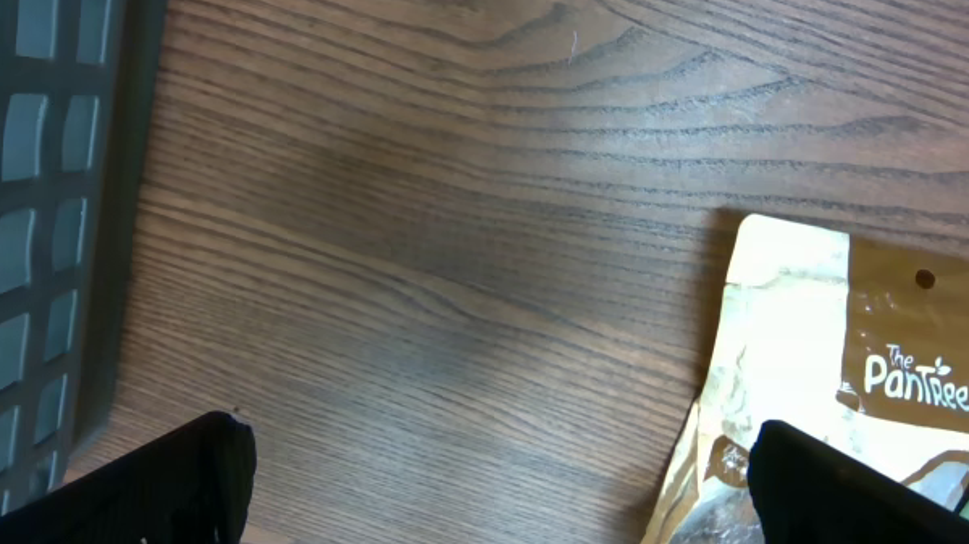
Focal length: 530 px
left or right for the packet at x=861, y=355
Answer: From what I can see, right.
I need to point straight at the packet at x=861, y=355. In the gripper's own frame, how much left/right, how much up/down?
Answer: It's 134 mm to the right and 44 mm down in the gripper's frame.
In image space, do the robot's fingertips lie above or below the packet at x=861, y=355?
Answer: In the picture, the robot's fingertips are below the packet at x=861, y=355.
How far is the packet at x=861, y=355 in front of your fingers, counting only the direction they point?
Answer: 85 mm more.
